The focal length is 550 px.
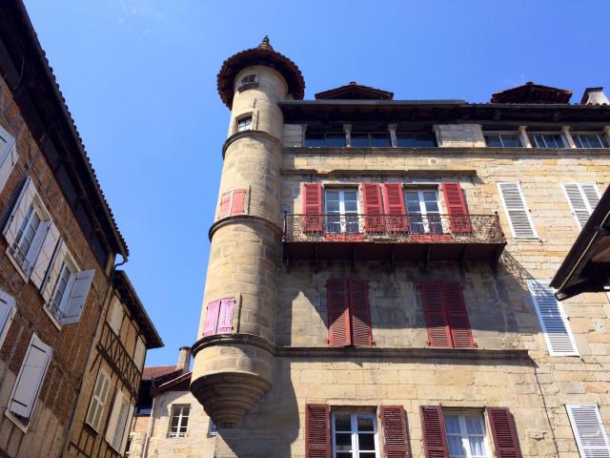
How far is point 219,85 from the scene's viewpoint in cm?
1977

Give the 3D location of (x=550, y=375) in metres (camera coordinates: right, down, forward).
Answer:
(5.36, 3.19, 11.90)

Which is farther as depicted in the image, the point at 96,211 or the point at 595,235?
the point at 96,211

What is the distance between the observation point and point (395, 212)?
1473cm

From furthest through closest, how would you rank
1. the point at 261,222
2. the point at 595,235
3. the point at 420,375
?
the point at 261,222, the point at 420,375, the point at 595,235

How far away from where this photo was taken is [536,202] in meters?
15.3

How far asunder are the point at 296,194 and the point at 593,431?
9076 mm

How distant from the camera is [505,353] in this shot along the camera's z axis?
12.1 meters

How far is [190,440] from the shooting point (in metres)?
24.4

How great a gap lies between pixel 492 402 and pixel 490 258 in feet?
12.4

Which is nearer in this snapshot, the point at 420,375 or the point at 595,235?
the point at 595,235

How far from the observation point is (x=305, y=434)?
10906 mm

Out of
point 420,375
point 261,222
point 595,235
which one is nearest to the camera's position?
point 595,235

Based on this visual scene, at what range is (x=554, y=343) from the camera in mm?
12438

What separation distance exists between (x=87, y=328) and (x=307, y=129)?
9.01 m

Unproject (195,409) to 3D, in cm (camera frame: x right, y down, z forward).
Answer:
(-502, 831, 2509)

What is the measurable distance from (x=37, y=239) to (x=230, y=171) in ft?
18.7

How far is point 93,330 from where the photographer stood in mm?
14555

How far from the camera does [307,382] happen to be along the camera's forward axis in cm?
1174

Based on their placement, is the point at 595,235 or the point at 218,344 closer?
the point at 595,235

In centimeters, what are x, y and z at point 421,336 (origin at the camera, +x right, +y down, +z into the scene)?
(269, 247, 1254)

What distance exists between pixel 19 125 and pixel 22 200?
1583mm

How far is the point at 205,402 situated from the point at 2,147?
21.0 feet
